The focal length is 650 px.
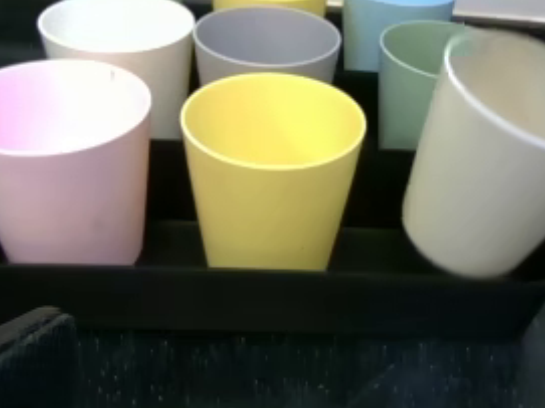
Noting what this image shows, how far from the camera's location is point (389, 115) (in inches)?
14.07

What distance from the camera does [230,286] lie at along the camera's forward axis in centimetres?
27.4

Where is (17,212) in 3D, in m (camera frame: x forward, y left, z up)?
(0.270, 0.099, -0.003)

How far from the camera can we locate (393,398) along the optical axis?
0.880 feet

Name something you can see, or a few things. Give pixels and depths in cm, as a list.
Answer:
- black tray [250,292]: 27.5 cm
- cream cup [499,161]: 22.9 cm

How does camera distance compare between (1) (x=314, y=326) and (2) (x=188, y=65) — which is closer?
(1) (x=314, y=326)

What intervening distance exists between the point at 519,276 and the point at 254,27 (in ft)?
0.656

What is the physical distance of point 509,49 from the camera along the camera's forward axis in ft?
0.838

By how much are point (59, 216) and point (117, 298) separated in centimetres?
4.1

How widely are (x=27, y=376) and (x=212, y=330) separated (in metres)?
0.206

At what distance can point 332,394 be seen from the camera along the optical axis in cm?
27.0

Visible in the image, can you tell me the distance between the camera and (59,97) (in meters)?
0.308

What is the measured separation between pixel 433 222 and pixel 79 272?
14.5cm

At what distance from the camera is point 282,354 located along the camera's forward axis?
0.286 m

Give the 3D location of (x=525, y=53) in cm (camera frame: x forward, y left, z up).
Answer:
(25.5, -10.5, 6.2)

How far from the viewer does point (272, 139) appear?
315 mm

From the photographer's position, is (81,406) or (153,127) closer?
(81,406)
